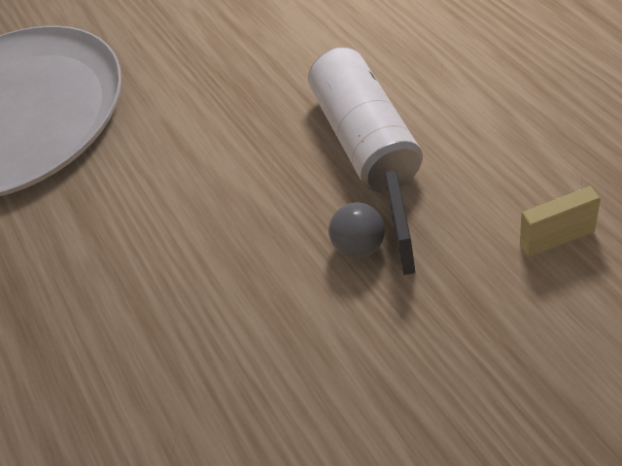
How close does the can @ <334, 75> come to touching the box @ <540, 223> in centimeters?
9.9 cm.
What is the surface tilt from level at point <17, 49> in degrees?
25°.
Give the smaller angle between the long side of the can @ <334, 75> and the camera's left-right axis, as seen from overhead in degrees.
70°.
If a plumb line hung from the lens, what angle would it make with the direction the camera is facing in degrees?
38°.
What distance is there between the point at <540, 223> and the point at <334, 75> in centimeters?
21.8 cm.
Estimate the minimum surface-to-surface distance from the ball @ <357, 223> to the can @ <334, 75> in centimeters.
2.4 cm.
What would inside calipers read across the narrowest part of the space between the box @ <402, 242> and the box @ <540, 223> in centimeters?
8.0 cm.
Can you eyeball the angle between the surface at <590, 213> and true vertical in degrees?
0°.
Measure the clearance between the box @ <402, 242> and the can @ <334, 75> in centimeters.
1.3 cm.
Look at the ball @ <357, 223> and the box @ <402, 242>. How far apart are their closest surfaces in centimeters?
0.8 cm.
